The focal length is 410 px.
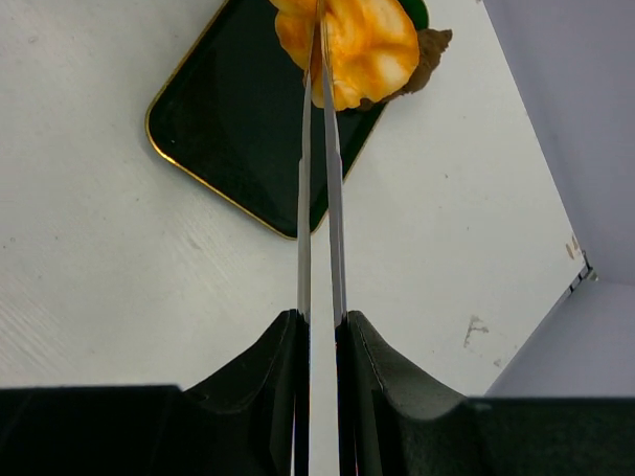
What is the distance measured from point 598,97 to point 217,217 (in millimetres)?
508

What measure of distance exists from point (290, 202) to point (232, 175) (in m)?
0.063

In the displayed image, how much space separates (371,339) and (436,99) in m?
0.457

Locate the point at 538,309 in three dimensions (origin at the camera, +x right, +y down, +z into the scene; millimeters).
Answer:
(332, 107, 606)

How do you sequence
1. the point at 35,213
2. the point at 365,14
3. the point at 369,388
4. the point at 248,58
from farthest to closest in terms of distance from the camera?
1. the point at 248,58
2. the point at 35,213
3. the point at 365,14
4. the point at 369,388

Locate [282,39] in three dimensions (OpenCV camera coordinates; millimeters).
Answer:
(-18, -103, 214)

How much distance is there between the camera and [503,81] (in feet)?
1.837

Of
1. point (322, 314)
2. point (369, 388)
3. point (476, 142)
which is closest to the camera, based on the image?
point (369, 388)

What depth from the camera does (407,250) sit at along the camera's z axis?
48.6 centimetres

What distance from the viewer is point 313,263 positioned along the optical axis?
0.425m

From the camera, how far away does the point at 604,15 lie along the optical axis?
47.2 centimetres

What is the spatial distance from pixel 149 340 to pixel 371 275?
23.8 cm

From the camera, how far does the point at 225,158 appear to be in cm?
37.8

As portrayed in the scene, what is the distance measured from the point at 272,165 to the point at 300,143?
3.9 centimetres

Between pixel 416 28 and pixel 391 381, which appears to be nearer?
pixel 391 381

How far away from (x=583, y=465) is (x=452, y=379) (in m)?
0.545

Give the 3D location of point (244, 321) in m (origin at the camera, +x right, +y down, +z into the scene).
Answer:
(-0.070, 0.080, 0.393)

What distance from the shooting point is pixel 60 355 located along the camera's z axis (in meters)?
0.322

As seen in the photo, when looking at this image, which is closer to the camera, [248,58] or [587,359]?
[248,58]

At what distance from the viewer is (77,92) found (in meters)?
0.326

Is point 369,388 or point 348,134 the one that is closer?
point 369,388

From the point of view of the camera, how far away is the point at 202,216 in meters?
0.373

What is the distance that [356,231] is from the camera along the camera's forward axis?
45.0 centimetres
